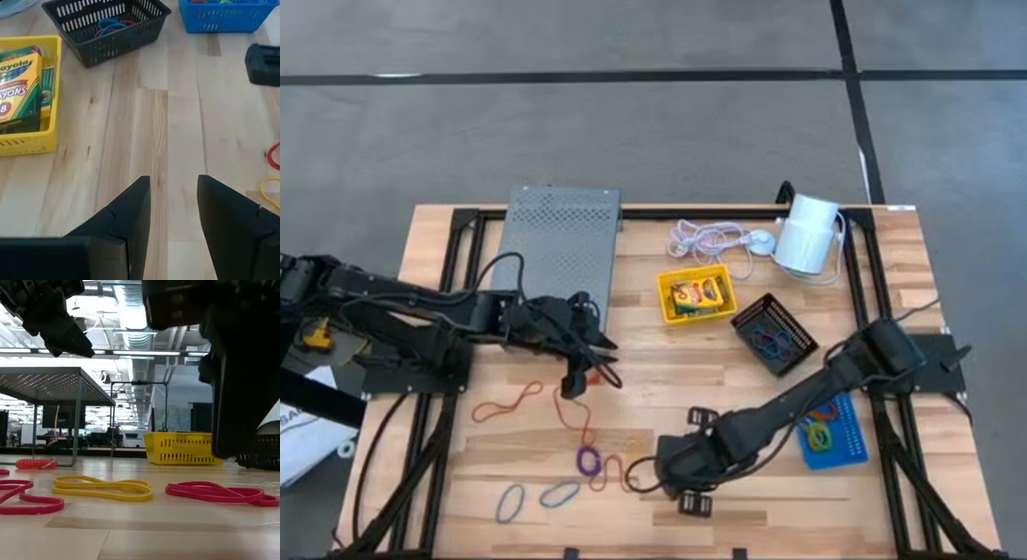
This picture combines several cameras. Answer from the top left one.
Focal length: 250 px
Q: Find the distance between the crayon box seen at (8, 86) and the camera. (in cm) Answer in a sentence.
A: The distance between the lens and the crayon box seen at (8, 86) is 29.5 cm.
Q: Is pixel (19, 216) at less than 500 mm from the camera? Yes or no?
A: yes
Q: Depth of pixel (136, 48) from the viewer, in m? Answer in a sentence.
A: In this image, the depth of pixel (136, 48) is roughly 0.399 m.
